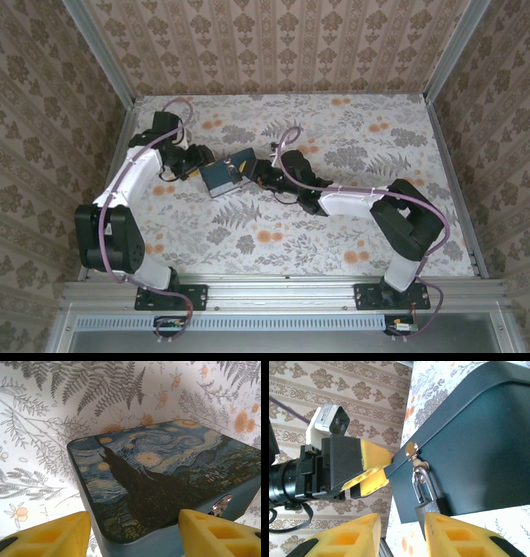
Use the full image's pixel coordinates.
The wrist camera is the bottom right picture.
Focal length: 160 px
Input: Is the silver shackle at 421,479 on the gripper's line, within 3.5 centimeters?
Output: yes
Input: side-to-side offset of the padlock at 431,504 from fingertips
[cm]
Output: right 2.1 centimeters
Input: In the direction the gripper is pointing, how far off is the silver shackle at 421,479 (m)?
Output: 0.046 meters
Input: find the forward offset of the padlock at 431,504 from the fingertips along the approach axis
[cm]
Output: 2.1 centimeters
